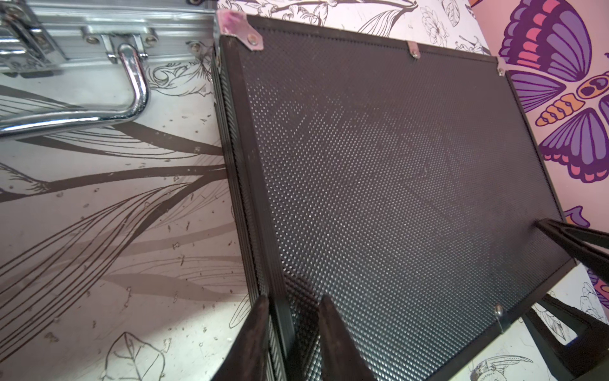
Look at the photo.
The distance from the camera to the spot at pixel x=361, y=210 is 12 cm.
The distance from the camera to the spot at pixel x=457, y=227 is 14 cm.
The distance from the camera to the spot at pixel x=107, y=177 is 13 cm.
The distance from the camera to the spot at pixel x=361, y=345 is 10 cm.
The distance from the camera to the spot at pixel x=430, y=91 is 17 cm.
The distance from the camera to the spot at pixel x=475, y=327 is 13 cm.
